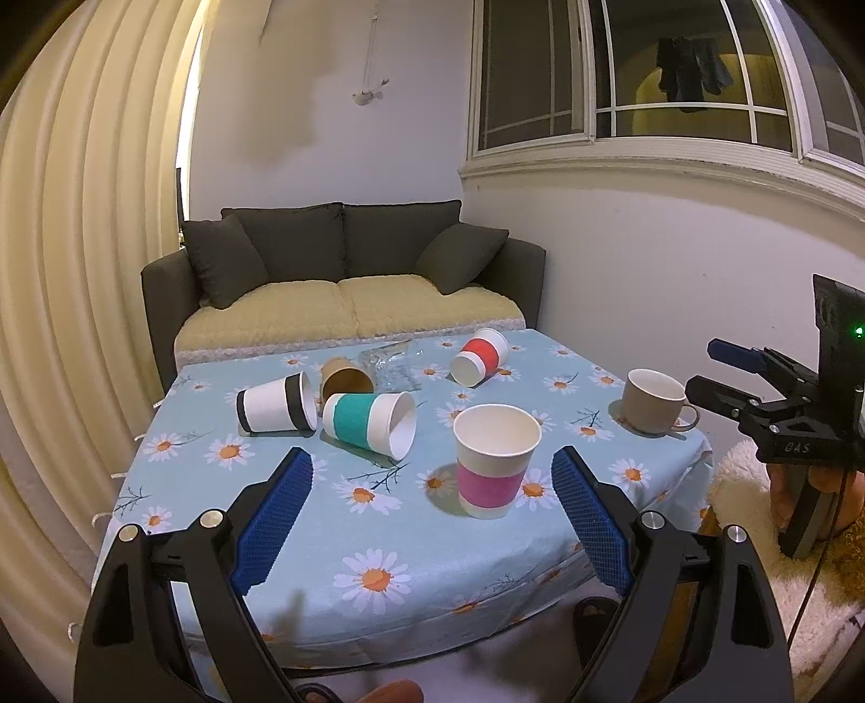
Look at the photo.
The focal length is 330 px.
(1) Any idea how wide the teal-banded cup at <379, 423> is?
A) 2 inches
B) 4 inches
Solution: A)
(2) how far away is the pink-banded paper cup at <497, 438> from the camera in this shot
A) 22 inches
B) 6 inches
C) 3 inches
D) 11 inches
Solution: D)
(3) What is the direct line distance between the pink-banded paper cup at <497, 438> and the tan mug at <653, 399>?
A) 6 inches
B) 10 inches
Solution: B)
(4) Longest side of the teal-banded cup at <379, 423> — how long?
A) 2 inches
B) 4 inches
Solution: B)
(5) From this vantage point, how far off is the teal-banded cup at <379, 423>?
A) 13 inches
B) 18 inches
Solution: A)
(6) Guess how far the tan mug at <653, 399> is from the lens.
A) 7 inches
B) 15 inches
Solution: B)
